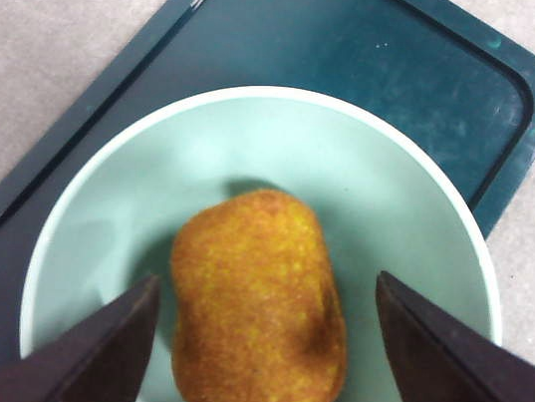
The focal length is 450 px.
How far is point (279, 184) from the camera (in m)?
0.170
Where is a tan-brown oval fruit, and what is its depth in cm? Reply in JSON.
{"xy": [257, 302], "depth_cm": 12.8}
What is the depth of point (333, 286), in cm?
14.5
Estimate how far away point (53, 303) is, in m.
0.124
